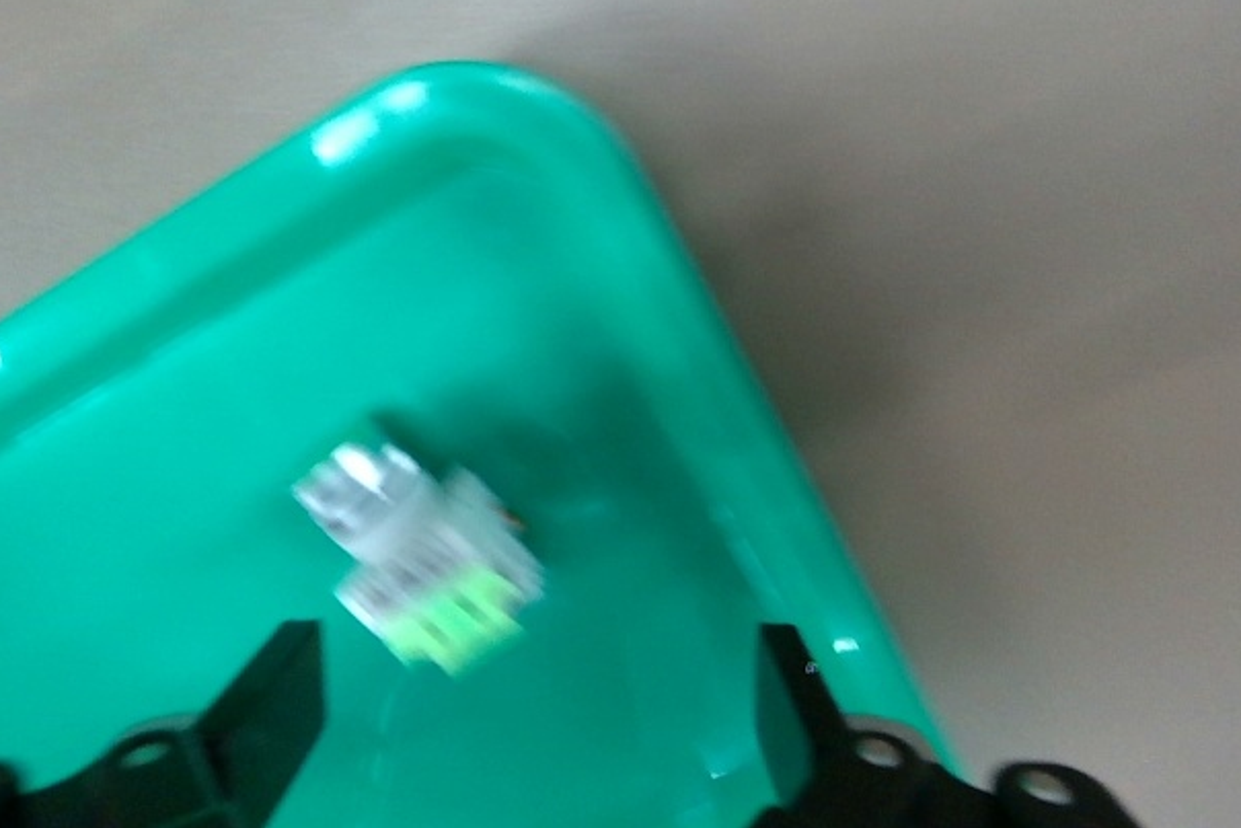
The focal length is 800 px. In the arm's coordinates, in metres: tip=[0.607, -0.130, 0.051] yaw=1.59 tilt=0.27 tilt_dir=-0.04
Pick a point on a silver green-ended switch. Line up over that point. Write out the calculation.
Silver green-ended switch: at (422, 551)
Spot straight below the gripper: (557, 493)
Gap right in the image ~ -0.032 m
Gap up in the image ~ 0.001 m
Image right, in the arm's axes = (cos(yaw), sin(yaw)) = (cos(1.59), sin(1.59)) = (-0.019, 1.000)
Image up, in the arm's axes = (-sin(yaw), cos(yaw)) = (-1.000, -0.019)
Move = gap right * image right + gap up * image up = -0.032 * (-0.019, 1.000) + 0.001 * (-1.000, -0.019) = (0.000, -0.032) m
New position = tip + move = (0.607, -0.130) + (0.000, -0.032) = (0.607, -0.162) m
Distance to move = sqrt(0.000**2 + (-0.032)**2) = 0.032 m
Lined up before the move (within 0.02 m)? 0.032 >= 0.02, so no
